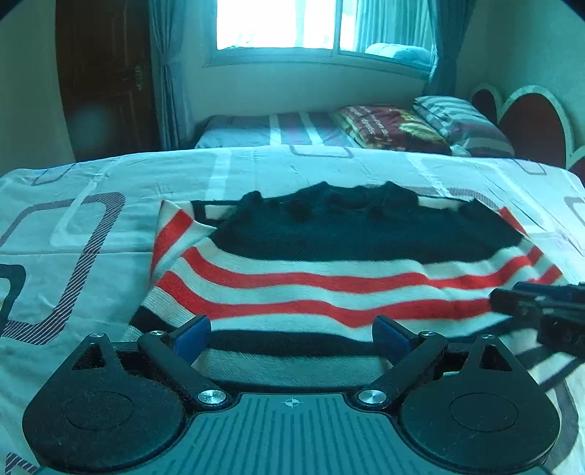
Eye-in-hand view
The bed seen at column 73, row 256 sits 0.25 meters from the camera.
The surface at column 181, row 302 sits 0.18 meters from the camera.
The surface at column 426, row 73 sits 1.58 meters from the camera.
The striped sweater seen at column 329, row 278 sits 0.22 meters from the camera.
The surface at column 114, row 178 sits 0.37 meters from the camera.
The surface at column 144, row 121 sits 1.57 meters from the camera.
